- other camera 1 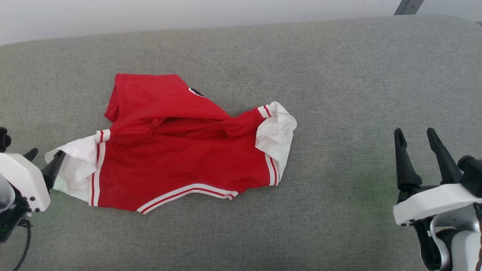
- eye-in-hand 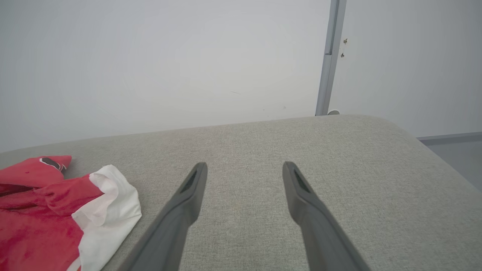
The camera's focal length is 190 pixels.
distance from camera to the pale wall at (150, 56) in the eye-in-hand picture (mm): 498
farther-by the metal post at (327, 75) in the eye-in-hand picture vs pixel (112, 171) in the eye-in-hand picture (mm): 384
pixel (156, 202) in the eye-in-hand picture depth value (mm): 258
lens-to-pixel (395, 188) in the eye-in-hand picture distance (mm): 251
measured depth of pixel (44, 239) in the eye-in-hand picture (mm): 217
